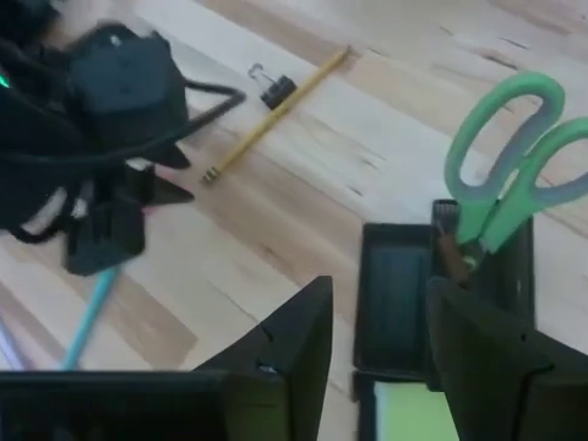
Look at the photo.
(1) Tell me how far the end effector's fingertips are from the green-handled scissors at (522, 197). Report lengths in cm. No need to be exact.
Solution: 12 cm
